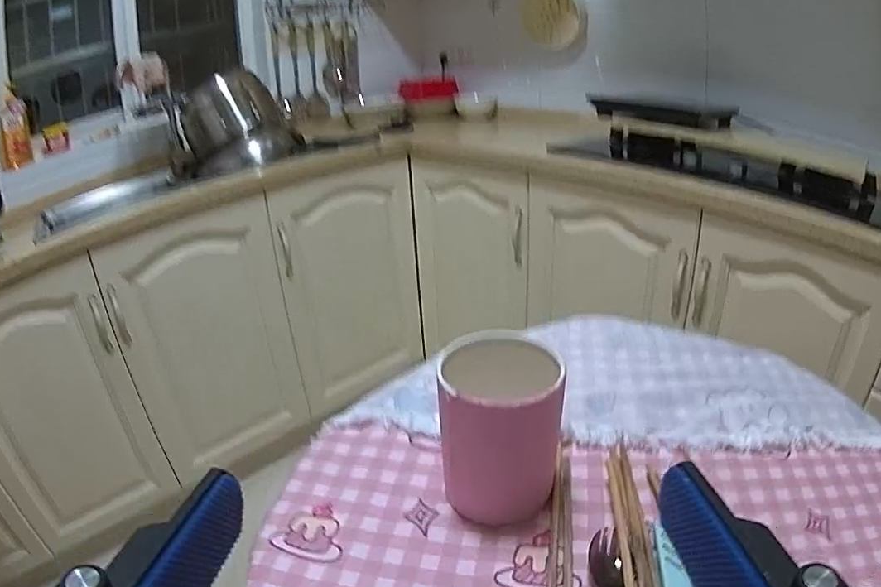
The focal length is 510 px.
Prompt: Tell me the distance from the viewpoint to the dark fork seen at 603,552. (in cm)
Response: 30.3 centimeters

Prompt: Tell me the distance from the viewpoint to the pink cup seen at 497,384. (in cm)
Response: 35.2 centimeters

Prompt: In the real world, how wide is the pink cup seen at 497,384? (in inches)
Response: 2.9 inches

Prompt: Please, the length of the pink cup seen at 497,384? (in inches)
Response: 5.3 inches

